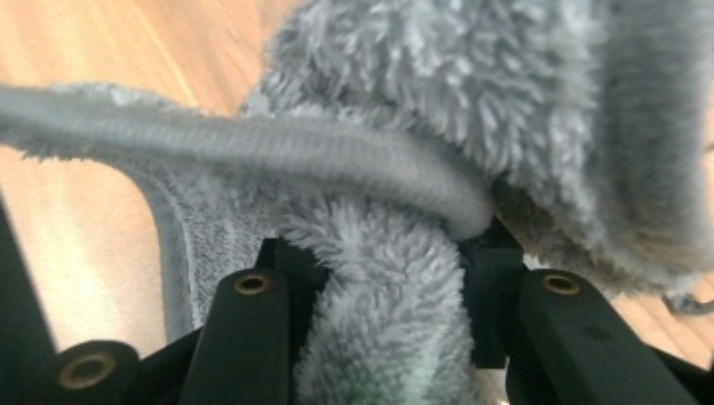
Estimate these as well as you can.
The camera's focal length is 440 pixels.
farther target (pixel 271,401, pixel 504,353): Pixel 504,353
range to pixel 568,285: 3 inches
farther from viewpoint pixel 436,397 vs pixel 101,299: Pixel 101,299
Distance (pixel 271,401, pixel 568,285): 2 inches
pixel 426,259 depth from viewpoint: 3 inches
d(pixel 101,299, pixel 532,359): 6 inches
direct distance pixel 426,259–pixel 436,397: 1 inch
